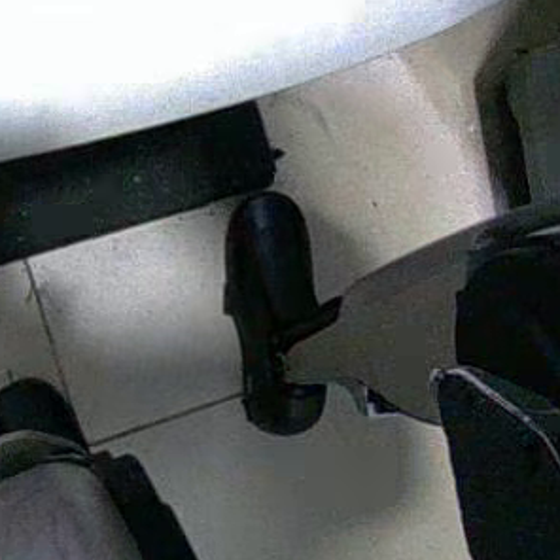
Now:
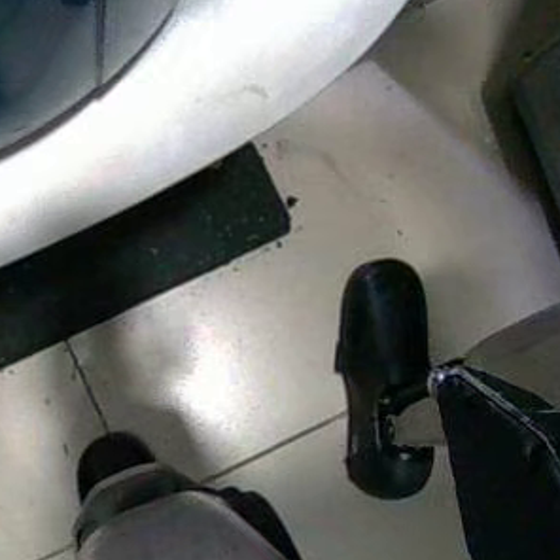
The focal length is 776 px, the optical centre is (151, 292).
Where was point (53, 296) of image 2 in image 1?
[20, 210]
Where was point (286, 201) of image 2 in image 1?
[273, 152]
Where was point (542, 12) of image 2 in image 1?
[542, 11]
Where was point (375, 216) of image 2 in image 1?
[356, 184]
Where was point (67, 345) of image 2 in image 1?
[26, 265]
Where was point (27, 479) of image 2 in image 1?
out of view
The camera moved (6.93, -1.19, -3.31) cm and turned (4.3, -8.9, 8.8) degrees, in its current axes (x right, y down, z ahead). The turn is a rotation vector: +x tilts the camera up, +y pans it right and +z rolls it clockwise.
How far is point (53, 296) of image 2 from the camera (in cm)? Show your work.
Match in image 1: (20, 210)
Lens distortion: small
Corrected for the turn = (20, 210) rotated by (-4.3, 8.9, -8.8) degrees = (135, 281)
Shift in x = 135 − 53 = 82 px
Pixels from centre = 135 − 151 = -16 px
Depth = (focal length × move right − pixels from centre × move ahead) ÷ shift = (776 × 6.93 − (-16) × (-3.31)) ÷ 82 = (5377.68 − 52.96) ÷ 82 = 5324.72 ÷ 82 = 64.9 cm
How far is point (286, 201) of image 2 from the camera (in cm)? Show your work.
Match in image 1: (273, 152)
Lens distortion: small
Corrected for the turn = (273, 152) rotated by (-4.3, 8.9, -8.8) degrees = (379, 181)
Shift in x = 379 − 286 = 93 px
Pixels from centre = 379 − 151 = 228 px
Depth = (focal length × move right − pixels from centre × move ahead) ÷ shift = (776 × 6.93 − 228 × (-3.31)) ÷ 93 = (5377.68 − (-754.68)) ÷ 93 = 6132.36 ÷ 93 = 65.9 cm
